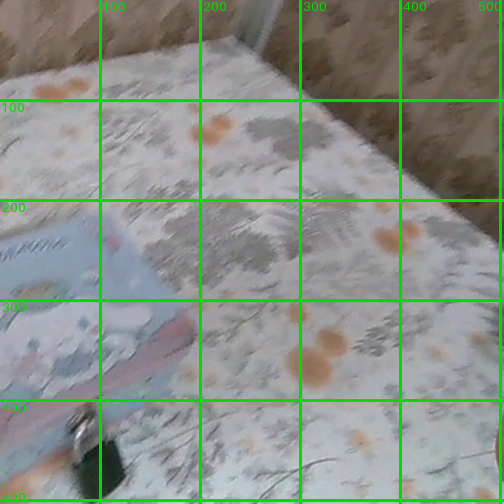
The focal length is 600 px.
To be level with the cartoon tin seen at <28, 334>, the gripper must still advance twenty-three centimetres.
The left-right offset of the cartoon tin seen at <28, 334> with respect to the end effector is ten centimetres left.
